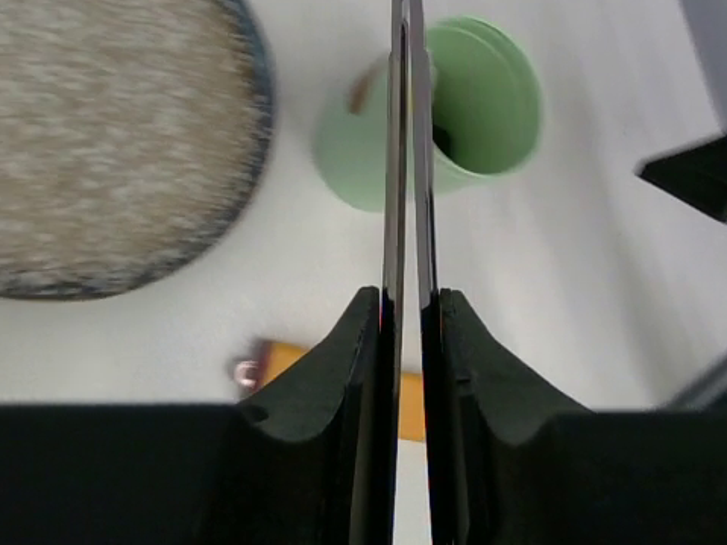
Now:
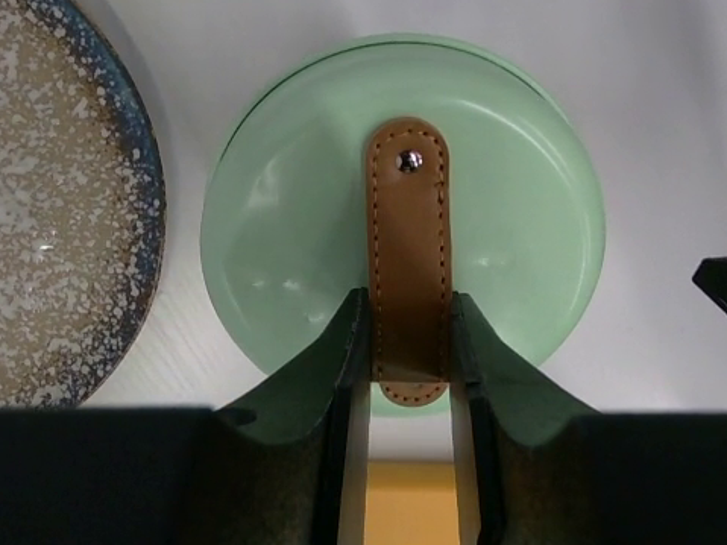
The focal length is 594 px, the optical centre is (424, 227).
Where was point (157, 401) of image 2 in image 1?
[230, 286]
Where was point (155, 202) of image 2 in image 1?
[268, 130]
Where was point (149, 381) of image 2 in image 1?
[228, 269]
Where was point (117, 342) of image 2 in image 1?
[223, 222]
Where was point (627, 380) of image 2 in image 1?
[548, 334]
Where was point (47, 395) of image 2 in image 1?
[163, 255]
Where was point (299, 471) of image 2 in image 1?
on the gripper
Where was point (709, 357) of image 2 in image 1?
[599, 327]
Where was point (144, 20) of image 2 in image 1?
[271, 26]
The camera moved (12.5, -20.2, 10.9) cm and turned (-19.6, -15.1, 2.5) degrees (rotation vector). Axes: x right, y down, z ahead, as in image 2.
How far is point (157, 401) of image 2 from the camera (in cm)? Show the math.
Match in image 1: (230, 286)
Lens distortion: small
With the camera's turn undone = (230, 286) rotated by (19.6, 15.1, -2.5) degrees = (390, 86)
Parallax in y = 86 - 401 = -315 px
Pixels from centre = 86 - 227 = -141 px
Depth = (focal length · move down - pixels from centre · move ahead) / parallax = (594 · (-20.2) - (-141) · 10.9) / (-315) = (-11998.8 - (-1536.9)) / (-315) = -10461.9 / (-315) = 33.2 cm
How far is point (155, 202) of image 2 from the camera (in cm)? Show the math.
Match in image 1: (268, 130)
Lens distortion: small
With the camera's turn undone = (268, 130) rotated by (19.6, 15.1, -2.5) degrees = (411, -89)
Parallax in y = -89 - 202 = -291 px
Pixels from centre = -89 - 227 = -316 px
Depth = (focal length · move down - pixels from centre · move ahead) / parallax = (594 · (-20.2) - (-316) · 10.9) / (-291) = (-11998.8 - (-3444.4)) / (-291) = -8554.4 / (-291) = 29.4 cm
